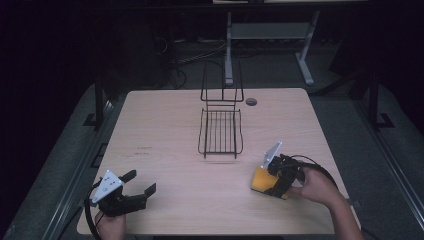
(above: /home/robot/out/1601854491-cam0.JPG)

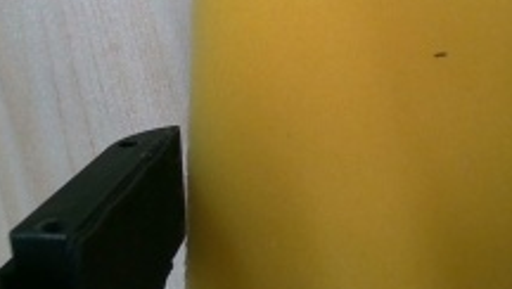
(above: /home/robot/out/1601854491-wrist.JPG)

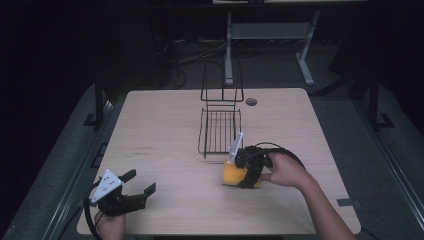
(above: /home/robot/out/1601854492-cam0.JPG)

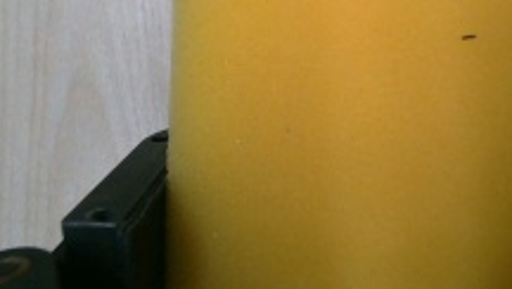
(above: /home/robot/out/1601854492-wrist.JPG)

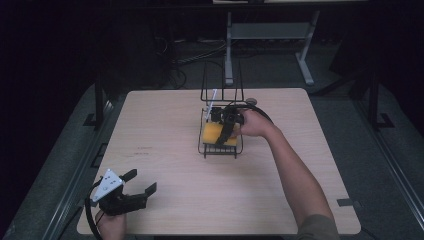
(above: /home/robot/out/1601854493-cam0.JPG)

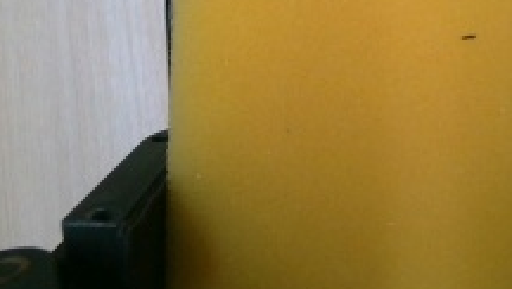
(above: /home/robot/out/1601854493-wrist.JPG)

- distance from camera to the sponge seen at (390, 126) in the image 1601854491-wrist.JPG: 3 inches
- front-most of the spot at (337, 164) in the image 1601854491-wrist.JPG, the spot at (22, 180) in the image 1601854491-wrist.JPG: the spot at (337, 164) in the image 1601854491-wrist.JPG
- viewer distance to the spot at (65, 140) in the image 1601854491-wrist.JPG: 5 inches
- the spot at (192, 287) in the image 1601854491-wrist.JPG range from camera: 3 inches
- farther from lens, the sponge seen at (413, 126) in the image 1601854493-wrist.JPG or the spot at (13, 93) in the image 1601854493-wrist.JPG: the spot at (13, 93) in the image 1601854493-wrist.JPG
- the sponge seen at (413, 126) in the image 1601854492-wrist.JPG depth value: 3 inches
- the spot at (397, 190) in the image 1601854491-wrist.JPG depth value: 3 inches
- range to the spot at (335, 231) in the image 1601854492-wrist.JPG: 3 inches
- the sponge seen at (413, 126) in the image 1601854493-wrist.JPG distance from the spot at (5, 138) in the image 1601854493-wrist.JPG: 6 inches
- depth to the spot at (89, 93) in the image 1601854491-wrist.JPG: 5 inches
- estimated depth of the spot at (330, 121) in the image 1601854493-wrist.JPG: 3 inches
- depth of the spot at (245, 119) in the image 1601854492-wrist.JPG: 3 inches
